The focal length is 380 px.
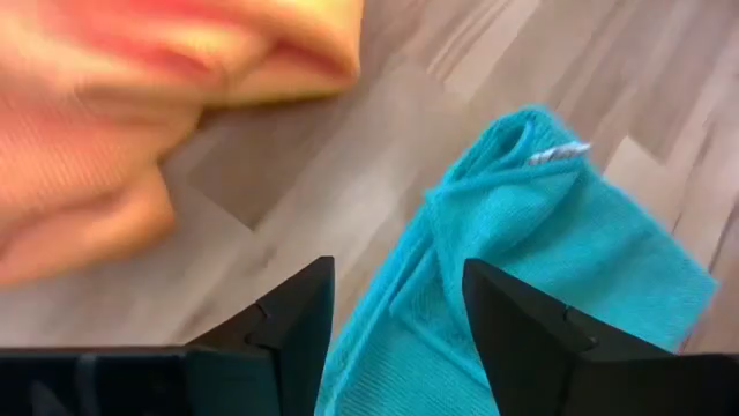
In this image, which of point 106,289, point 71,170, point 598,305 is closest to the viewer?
point 71,170

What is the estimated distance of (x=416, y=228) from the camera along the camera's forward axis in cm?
18.3

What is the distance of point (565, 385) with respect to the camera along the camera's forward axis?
0.061m

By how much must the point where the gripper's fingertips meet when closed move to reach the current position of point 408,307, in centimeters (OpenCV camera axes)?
(0.7, 2.7, 6.8)

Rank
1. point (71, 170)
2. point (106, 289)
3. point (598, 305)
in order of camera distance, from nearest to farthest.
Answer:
point (71, 170) < point (106, 289) < point (598, 305)

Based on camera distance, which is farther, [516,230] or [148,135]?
[516,230]

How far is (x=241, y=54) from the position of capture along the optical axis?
0.433 ft

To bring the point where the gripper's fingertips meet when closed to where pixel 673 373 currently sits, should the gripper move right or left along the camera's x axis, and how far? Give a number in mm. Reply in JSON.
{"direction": "right", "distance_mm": 24}

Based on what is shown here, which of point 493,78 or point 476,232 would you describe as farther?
point 493,78

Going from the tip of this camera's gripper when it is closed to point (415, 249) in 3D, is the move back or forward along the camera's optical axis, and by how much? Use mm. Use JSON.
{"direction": "forward", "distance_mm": 72}

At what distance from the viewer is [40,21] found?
0.116m

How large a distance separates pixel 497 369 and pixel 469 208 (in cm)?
11.0

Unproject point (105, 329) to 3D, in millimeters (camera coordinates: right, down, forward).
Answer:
(-106, 47, 147)

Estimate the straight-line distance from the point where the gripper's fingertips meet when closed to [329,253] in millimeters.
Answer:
69

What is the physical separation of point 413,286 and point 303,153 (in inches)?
3.22

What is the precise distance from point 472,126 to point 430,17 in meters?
0.064

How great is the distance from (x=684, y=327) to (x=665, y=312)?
1.4 cm

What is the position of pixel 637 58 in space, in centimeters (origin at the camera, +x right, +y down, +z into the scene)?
(16.8, -9.7, 23.4)

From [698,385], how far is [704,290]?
231mm

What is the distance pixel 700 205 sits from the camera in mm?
229

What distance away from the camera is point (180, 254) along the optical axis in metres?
0.157

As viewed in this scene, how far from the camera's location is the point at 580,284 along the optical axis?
0.193m

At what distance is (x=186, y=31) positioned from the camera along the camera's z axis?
0.413 feet

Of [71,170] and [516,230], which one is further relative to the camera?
[516,230]

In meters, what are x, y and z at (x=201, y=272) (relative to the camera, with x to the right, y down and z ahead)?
(-0.073, 0.026, 0.158)

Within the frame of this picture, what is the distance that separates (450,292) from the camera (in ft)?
0.593

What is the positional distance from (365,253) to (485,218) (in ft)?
0.200
